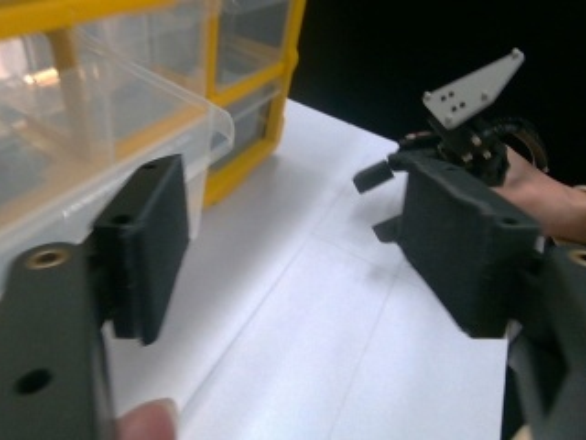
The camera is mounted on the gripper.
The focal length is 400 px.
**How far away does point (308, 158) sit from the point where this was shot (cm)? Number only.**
51.1

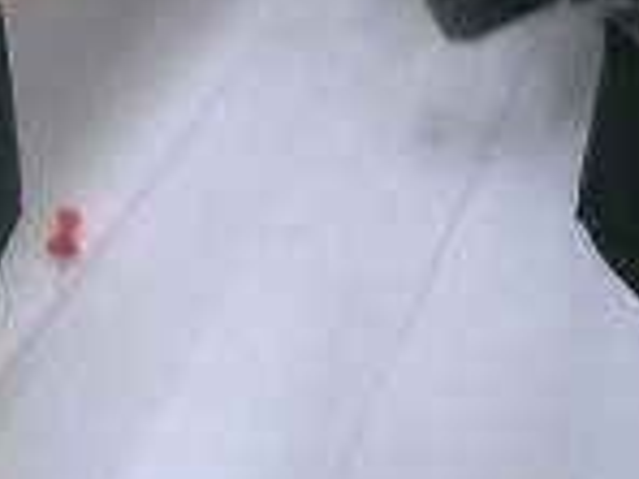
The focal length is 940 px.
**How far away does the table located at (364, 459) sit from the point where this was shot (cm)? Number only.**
26.5

